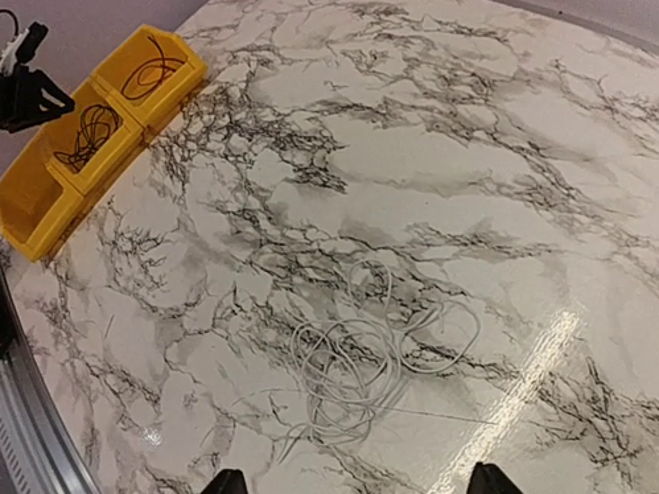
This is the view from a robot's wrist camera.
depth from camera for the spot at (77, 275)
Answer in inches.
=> Roughly 20 in
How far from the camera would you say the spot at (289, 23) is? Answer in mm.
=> Roughly 605 mm
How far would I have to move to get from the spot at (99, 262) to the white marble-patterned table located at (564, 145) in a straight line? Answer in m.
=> Roughly 0.52 m
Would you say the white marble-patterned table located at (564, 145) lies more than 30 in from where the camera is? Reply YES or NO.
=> NO
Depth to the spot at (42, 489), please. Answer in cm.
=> Roughly 39 cm
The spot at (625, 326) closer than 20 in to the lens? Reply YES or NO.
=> YES
